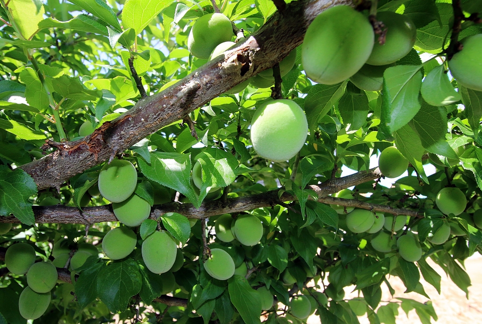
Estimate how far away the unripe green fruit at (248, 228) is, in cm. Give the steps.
Opposite edges: (248, 214), (248, 246)
Actual size ≈ 3.5 cm
Apparent size = 246 − 214 = 32 px
Focal length ≈ 310 px
Distance = focal length × actual size ÷ apparent size = 310 × 3.5 ÷ 32 = 33.9 cm
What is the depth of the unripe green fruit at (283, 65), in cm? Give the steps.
Opposite edges: (259, 74), (296, 48)
Actual size ≈ 2.8 cm
Apparent size = √((296 − 259)² + (74 − 48)²) = 45 px
Distance = focal length × actual size ÷ apparent size = 310 × 2.8 ÷ 45 = 19.3 cm
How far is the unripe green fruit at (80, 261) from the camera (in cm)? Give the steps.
Opposite edges: (88, 251), (72, 269)
Actual size ≈ 3.0 cm
Apparent size = √((88 − 72)² + (269 − 251)²) = 24 px
Distance = focal length × actual size ÷ apparent size = 310 × 3.0 ÷ 24 = 38.8 cm
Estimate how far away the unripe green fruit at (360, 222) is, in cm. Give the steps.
Opposite edges: (345, 220), (374, 220)
Actual size ≈ 3.8 cm
Apparent size = 374 − 345 = 29 px
Distance = focal length × actual size ÷ apparent size = 310 × 3.8 ÷ 29 = 40.6 cm
